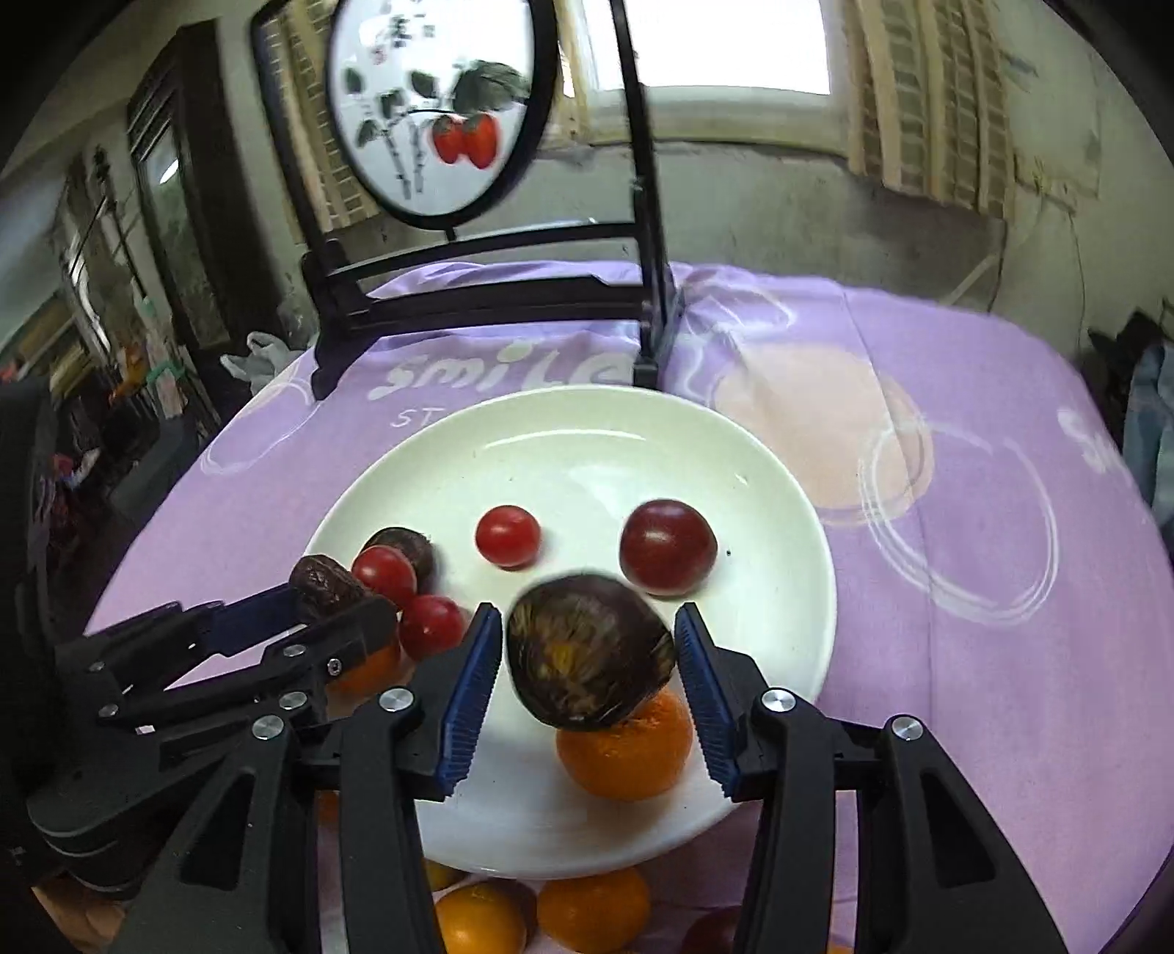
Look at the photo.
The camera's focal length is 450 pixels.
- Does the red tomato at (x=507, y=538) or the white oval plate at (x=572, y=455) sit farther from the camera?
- It would be the white oval plate.
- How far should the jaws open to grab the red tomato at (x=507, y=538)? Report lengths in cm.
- Close to 3.1 cm.
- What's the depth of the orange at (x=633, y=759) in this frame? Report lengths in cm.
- I'd estimate 12.2 cm.
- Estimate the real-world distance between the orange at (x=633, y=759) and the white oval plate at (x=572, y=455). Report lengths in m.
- Somewhere around 0.176 m.
